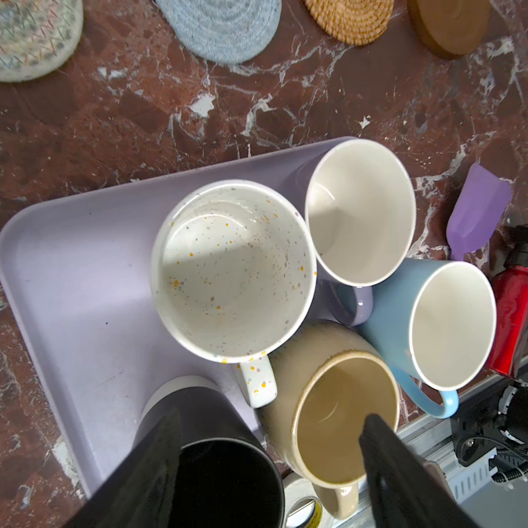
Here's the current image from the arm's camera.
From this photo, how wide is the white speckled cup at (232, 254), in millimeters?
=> 87 millimeters
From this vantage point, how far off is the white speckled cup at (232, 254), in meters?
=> 0.249 meters
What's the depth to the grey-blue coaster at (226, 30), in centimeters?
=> 23.3 centimeters
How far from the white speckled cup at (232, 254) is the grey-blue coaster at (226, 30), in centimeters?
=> 16.5 centimeters
